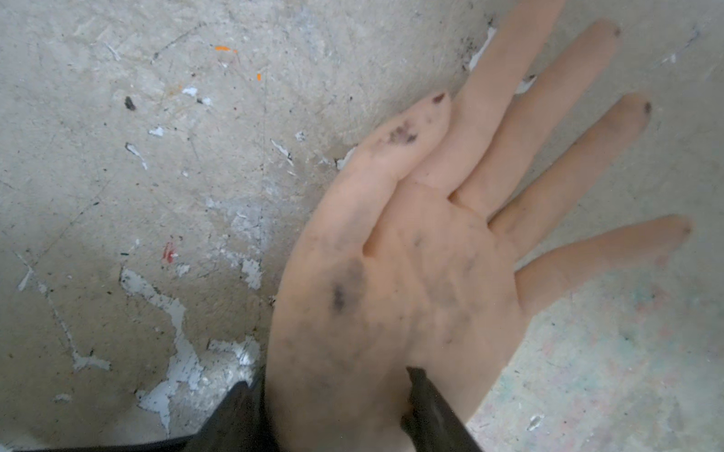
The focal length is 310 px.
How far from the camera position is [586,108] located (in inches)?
6.00

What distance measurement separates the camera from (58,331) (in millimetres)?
119

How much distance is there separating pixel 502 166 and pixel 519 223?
2.3 cm

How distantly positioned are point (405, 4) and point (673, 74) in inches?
5.15

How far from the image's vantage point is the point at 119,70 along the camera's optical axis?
110 mm

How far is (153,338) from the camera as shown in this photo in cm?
12.8

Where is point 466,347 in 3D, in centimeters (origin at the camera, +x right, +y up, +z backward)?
(3.5, -3.9, -10.9)

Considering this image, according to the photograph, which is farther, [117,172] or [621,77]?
[621,77]

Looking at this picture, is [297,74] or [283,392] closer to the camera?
[283,392]

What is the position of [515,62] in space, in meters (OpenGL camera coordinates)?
(0.053, 0.053, -0.113)

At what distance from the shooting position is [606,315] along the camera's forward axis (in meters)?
0.173

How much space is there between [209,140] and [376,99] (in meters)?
0.072

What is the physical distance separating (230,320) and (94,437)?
0.081 metres

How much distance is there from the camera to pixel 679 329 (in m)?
0.184

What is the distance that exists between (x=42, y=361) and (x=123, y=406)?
1.52 inches

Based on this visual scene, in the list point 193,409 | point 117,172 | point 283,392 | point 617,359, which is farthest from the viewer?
point 617,359

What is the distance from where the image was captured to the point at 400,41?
0.130 m

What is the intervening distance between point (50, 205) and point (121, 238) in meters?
0.029

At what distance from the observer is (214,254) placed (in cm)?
12.8

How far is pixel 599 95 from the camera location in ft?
0.501

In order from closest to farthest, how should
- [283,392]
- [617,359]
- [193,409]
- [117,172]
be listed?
[283,392], [117,172], [193,409], [617,359]

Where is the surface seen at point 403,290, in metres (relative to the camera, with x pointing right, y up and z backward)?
(0.012, -0.019, -0.099)

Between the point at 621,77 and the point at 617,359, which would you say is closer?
the point at 621,77
